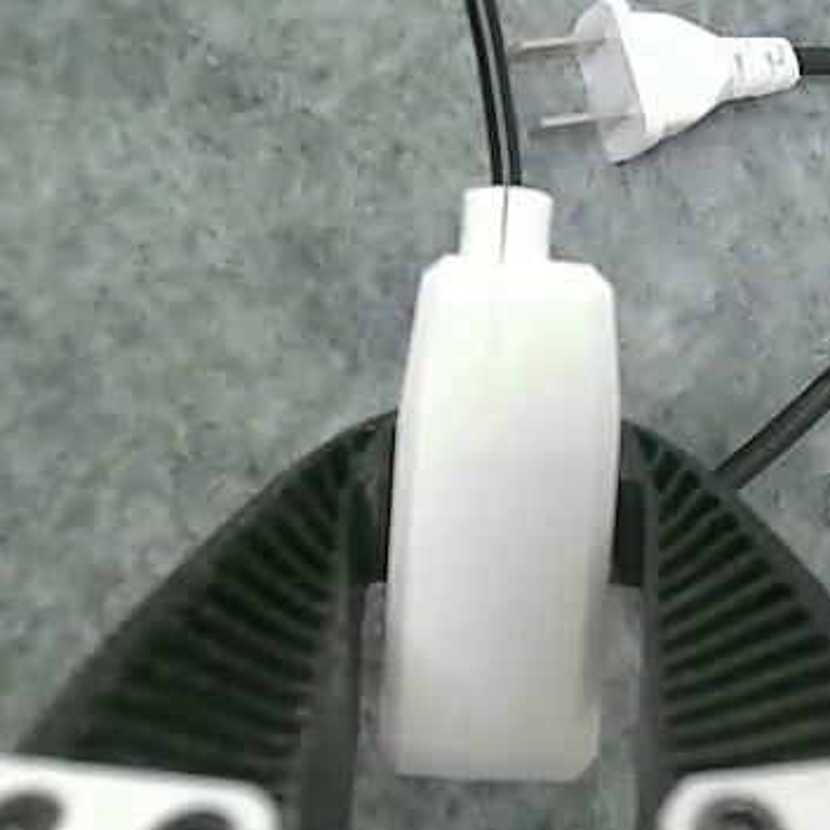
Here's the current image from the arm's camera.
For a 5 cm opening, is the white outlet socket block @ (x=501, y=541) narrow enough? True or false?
true

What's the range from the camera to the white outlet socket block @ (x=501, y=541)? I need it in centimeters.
11.3 cm

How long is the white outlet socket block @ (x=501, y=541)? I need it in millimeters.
64 mm

